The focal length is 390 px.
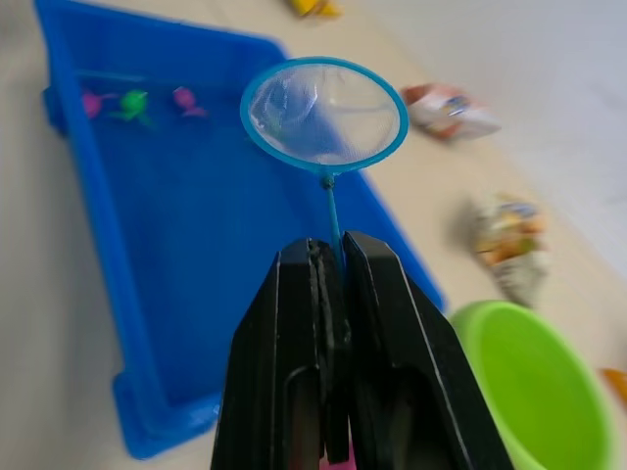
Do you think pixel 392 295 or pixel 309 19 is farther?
pixel 309 19

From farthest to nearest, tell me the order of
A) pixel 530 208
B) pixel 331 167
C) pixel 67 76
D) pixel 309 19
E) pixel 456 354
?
1. pixel 309 19
2. pixel 530 208
3. pixel 67 76
4. pixel 331 167
5. pixel 456 354

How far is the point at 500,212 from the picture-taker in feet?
1.547

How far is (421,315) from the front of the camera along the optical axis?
6.4cm

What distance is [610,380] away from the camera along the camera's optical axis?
0.404 meters

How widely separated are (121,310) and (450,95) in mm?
565

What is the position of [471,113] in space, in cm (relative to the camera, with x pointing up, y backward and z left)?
(18.0, -57.8, -24.0)

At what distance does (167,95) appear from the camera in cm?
32.8

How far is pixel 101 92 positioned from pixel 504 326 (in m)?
0.343

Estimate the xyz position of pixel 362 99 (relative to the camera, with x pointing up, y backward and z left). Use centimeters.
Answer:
(6.3, -18.3, -2.4)

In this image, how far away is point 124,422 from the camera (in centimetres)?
19.4

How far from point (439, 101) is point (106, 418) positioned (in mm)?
552

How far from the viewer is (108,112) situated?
0.965 ft

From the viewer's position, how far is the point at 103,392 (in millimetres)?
204

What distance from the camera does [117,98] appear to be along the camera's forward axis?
30.2 centimetres

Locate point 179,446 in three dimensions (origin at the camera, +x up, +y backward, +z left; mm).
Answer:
(-112, -198, 69)

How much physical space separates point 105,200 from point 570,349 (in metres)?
0.306

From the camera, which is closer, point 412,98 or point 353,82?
point 353,82

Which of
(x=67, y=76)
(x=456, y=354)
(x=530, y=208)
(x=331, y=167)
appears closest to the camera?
(x=456, y=354)

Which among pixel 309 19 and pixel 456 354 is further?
pixel 309 19

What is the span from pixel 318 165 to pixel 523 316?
190 mm

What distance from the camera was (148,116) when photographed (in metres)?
0.321

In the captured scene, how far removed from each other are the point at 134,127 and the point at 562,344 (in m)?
0.356
